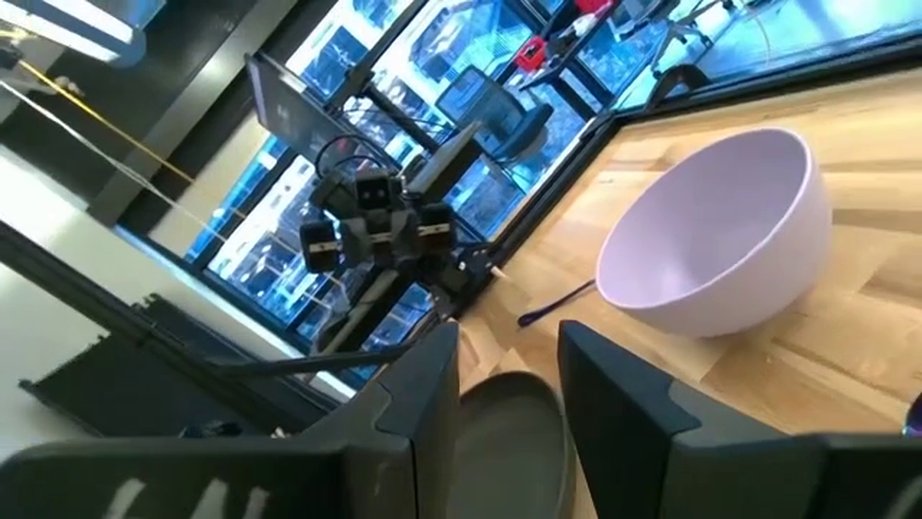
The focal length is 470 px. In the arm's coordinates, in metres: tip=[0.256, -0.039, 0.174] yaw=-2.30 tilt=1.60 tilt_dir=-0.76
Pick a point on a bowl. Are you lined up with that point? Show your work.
Bowl: pixel (715, 247)
Where the gripper would land, going straight down: below the image
Error right in the image ≈ 0.084 m
Error up in the image ≈ 0.243 m
Image right, in the arm's axes = (cos(yaw), sin(yaw)) = (cos(-2.30), sin(-2.30)) = (-0.666, -0.746)
Image up, in the arm's axes = (-sin(yaw), cos(yaw)) = (0.746, -0.666)
Move = error right × image right + error up × image up = 0.084 × (-0.666, -0.746) + 0.243 × (0.746, -0.666) = (0.125, -0.225) m
Goal = tip + move = (0.256, -0.039) + (0.125, -0.225) = (0.381, -0.264) m
Length of the move = √(0.125² + (-0.225)²) = 0.257 m
Lined up (within 0.02 m)? 0.257 ≥ 0.02, so no
